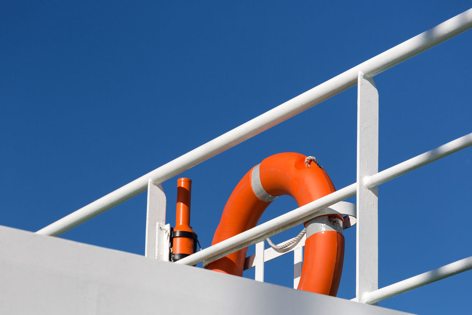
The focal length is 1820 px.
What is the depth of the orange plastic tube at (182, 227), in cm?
707.3
